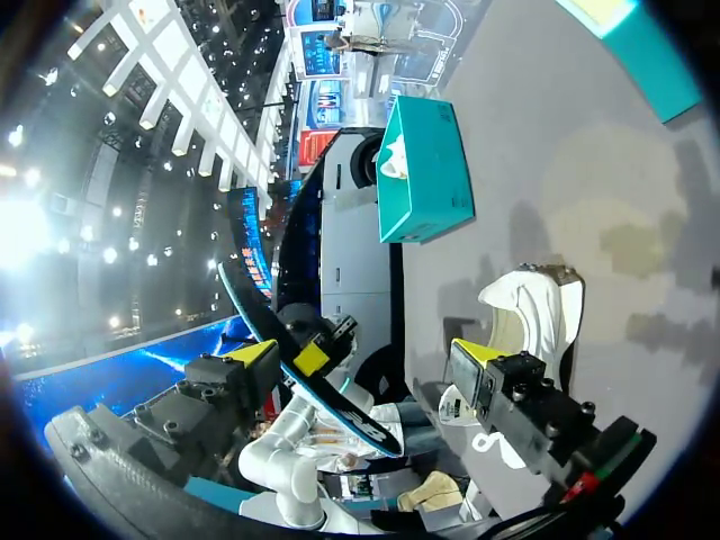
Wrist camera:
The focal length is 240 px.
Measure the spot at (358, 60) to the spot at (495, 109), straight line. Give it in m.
6.06 m
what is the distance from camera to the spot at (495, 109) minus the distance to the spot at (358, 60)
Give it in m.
-3.97 m
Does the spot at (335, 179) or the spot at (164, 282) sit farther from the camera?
The spot at (164, 282)
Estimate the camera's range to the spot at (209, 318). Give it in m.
5.51 m
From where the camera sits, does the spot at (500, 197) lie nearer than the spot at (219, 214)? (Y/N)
Y
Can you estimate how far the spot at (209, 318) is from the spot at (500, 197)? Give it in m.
7.12 m
